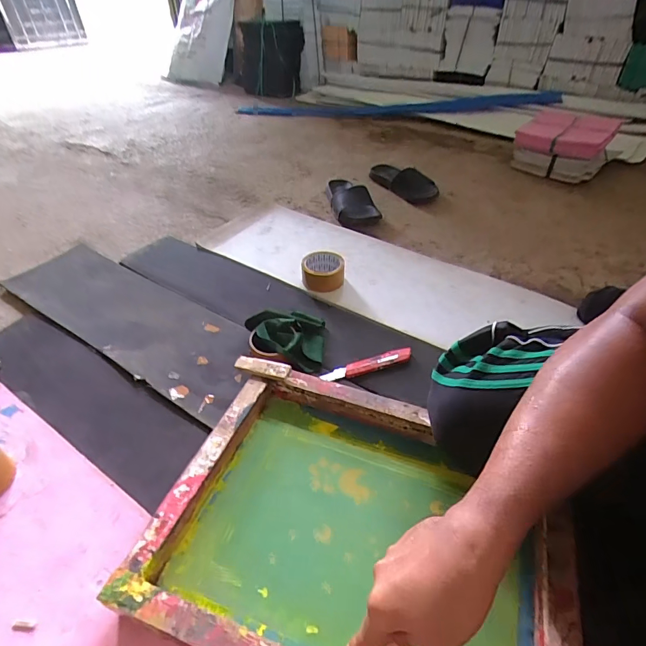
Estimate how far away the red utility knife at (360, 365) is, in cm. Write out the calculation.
Opposite edges: (321, 379), (411, 351)
True span parallel to the image plane ≈ 16.6 cm
Span in the image = √((411 - 321)² + (379 - 351)²) = 94 px
Focal length ≈ 410 px
Distance from the camera = focal length · true span / span in the image = 410 · 16.6 / 94 = 72.4 cm
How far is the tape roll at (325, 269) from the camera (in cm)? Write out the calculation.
Opposite edges: (301, 271), (344, 271)
True span parallel to the image plane ≈ 9.7 cm
Span in the image = 344 - 301 = 43 px
Distance from the camera = focal length · true span / span in the image = 410 · 9.7 / 43 = 92.5 cm
